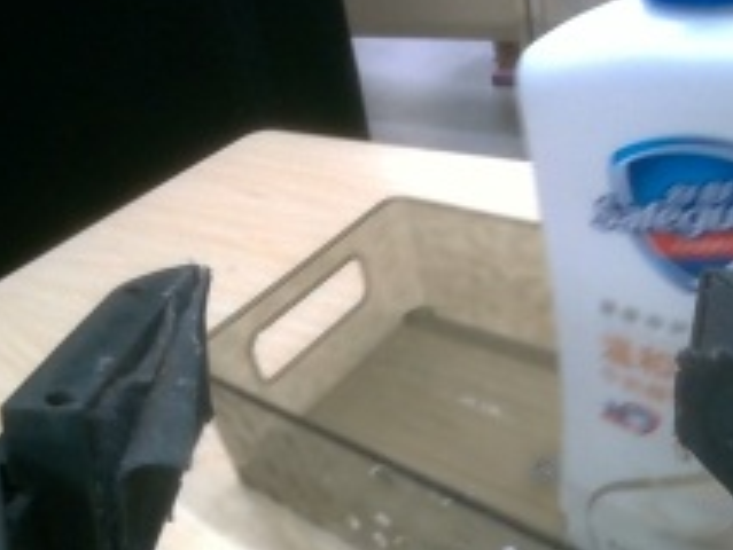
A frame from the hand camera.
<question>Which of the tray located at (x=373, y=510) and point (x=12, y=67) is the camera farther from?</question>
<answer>point (x=12, y=67)</answer>
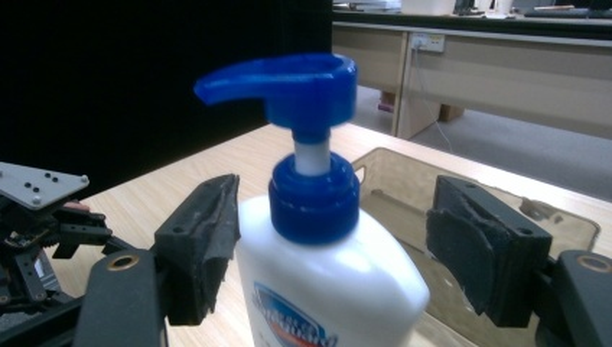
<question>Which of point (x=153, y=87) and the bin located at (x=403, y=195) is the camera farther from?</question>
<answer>point (x=153, y=87)</answer>
